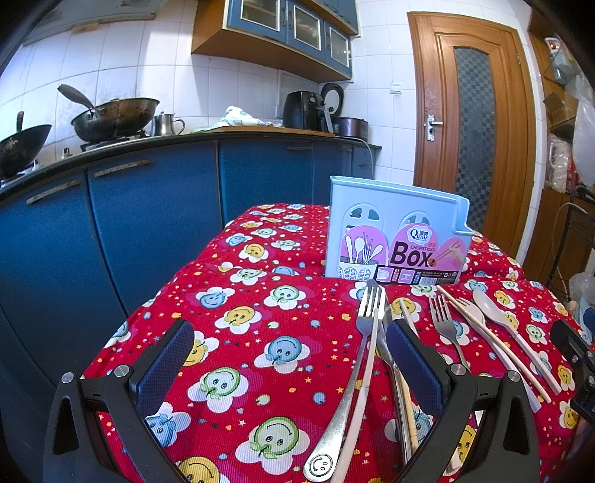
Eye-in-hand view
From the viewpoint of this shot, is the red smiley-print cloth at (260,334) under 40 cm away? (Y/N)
Y
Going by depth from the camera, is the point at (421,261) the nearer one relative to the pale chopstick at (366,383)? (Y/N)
N
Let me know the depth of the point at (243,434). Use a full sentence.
The camera is separated from the point at (243,434) by 10.3 cm.
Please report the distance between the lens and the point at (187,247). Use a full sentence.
In camera coordinates, the point at (187,247) has a depth of 62.3 cm.
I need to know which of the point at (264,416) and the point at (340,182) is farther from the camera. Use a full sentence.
Of the point at (264,416) and the point at (340,182), the one with the larger depth is the point at (340,182).
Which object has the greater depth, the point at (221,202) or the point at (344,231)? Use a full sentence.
Of the point at (221,202) and the point at (344,231), the one with the larger depth is the point at (221,202).
